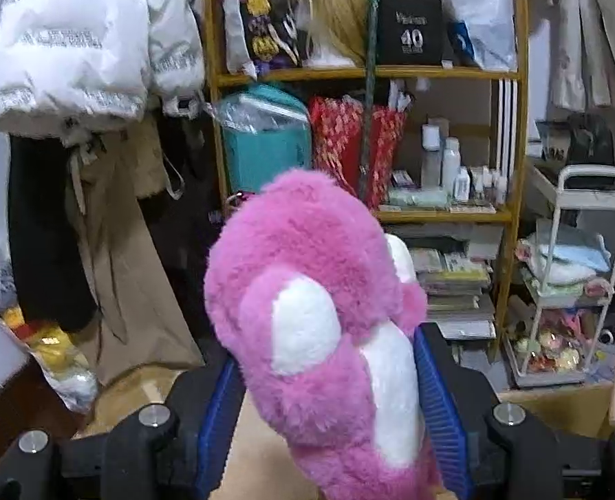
what is distance between the white puffer jacket at (90, 11) and the wooden shelf at (429, 216)
Give it in cm. Format: JSON
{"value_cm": 79.8}
depth of the wooden shelf at (429, 216)
Give it in cm. Format: JSON
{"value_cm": 92.4}
What's farther from the viewpoint: the spot at (243, 119) or the white puffer jacket at (90, 11)? Format: JSON
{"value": "spot at (243, 119)"}
How much distance separates the camera from the spot at (162, 67) in cm? Format: JSON
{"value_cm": 73.5}
Of the spot at (318, 271) and the spot at (151, 20), which is a longer way from the camera? Format: JSON
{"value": "spot at (151, 20)"}
what is distance of the spot at (527, 366) to the camera
Give it in cm. Format: JSON
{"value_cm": 93.3}
The spot at (586, 184) is how far from the camera in cm? Format: JSON
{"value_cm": 70.2}
